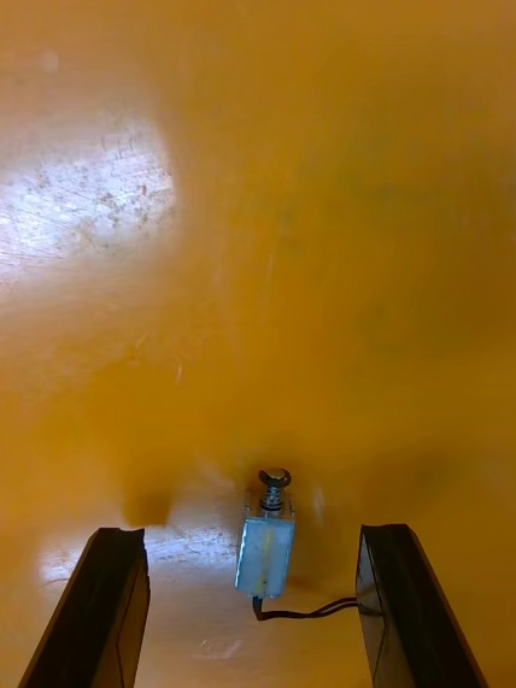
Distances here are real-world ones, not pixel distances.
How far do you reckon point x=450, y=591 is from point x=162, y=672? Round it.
0.08 m

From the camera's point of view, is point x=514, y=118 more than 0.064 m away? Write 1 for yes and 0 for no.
1

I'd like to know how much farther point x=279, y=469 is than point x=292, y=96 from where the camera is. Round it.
0.02 m

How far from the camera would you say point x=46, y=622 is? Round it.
0.12 m

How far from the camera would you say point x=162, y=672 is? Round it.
0.13 m

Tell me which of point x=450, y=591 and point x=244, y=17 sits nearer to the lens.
Point x=244, y=17

